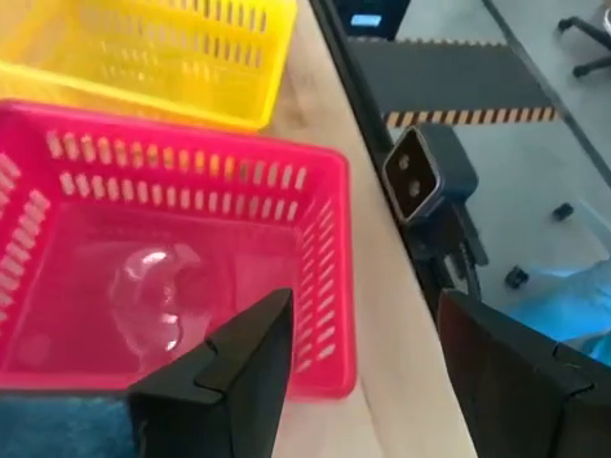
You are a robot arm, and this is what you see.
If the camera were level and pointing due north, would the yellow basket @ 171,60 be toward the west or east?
west
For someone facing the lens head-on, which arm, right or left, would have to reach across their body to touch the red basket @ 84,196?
left
